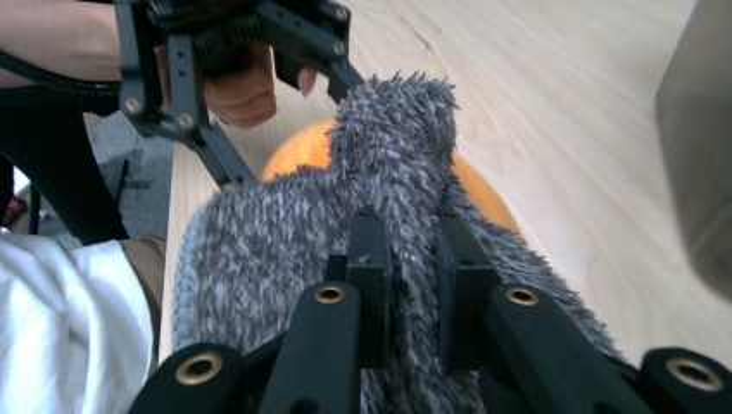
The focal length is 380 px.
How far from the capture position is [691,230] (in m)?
0.214

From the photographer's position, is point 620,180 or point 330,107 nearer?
point 620,180

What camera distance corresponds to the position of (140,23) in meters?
0.171

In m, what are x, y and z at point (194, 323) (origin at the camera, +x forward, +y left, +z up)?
(0.085, 0.039, -0.027)

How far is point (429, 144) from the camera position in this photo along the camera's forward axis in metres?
0.097

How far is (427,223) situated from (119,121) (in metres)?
1.844

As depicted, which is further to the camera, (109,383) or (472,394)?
(109,383)

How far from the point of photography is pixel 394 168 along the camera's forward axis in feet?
0.304

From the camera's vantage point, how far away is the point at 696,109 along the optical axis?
227 millimetres

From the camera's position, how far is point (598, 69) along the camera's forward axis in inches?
13.28

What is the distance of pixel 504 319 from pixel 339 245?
4.2cm

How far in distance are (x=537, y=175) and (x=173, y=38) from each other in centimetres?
23.4

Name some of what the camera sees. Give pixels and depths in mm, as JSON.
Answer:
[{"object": "grey cloth", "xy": [285, 250], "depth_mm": 90}]

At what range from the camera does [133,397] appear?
0.264 m

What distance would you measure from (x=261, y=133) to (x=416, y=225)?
10.54 inches

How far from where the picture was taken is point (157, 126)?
16.1 centimetres

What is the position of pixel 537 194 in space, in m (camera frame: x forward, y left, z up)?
(0.250, -0.115, 0.009)

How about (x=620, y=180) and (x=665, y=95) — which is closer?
(x=620, y=180)
